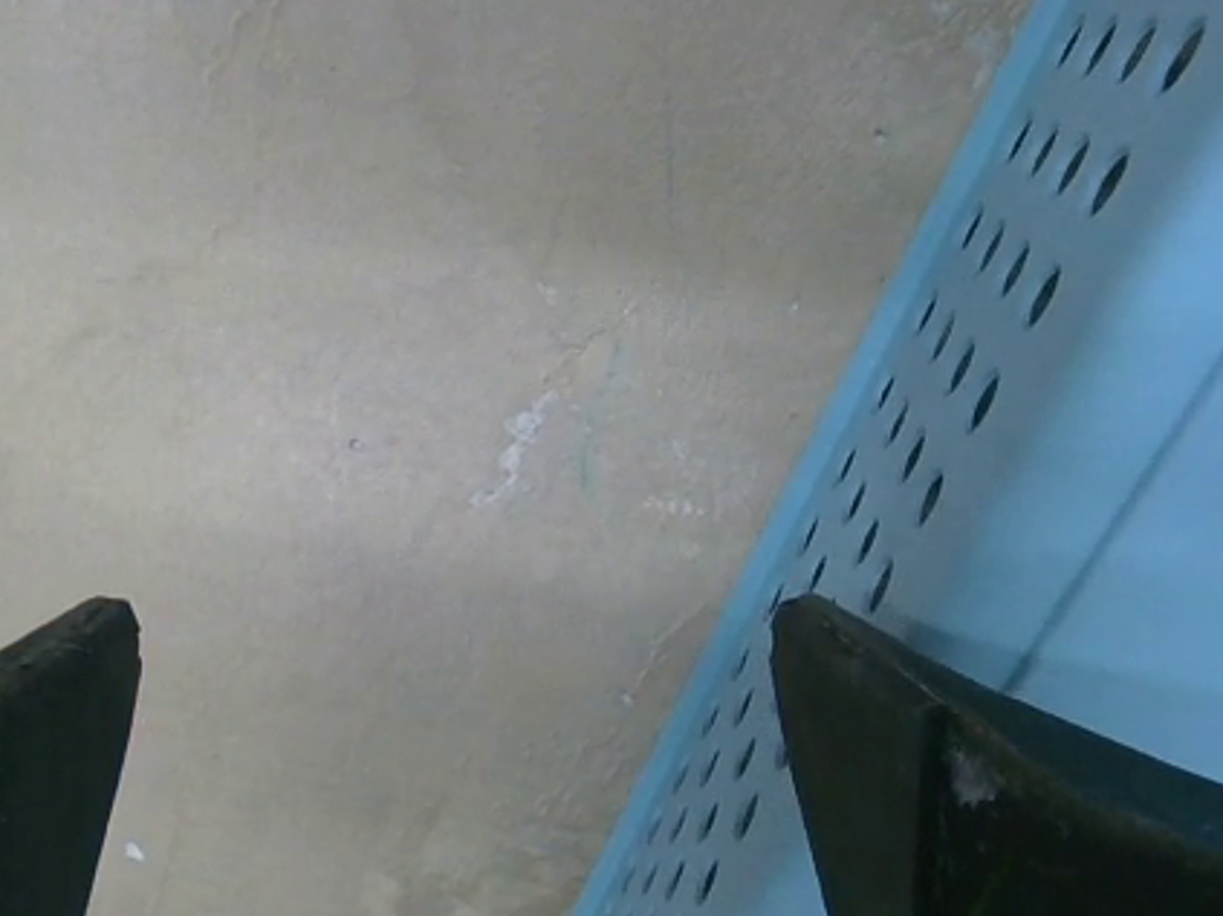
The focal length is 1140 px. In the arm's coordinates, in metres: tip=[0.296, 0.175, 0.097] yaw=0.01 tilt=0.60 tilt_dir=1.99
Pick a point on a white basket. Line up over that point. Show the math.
White basket: at (1082, 466)
Where the gripper would land: (565, 434)
Offset right in the picture ≈ 0.072 m
Offset up in the picture ≈ 0.026 m (measured parallel to the ground, though from here the point appears below the landing spot)
Picture right, in the arm's axes = (cos(yaw), sin(yaw)) = (cos(0.01), sin(0.01)) = (1.000, 0.010)
Picture up, in the arm's axes = (-sin(yaw), cos(yaw)) = (-0.010, 1.000)
Move = offset right × picture right + offset up × picture up = 0.072 × (1.000, 0.010) + 0.026 × (-0.010, 1.000) = (0.072, 0.027) m
New position = tip + move = (0.296, 0.175) + (0.072, 0.027) = (0.368, 0.202) m
Distance to move = √(0.072² + 0.027²) = 0.077 m
Lined up already (within 0.02 m)? 0.077 ≥ 0.02, so no
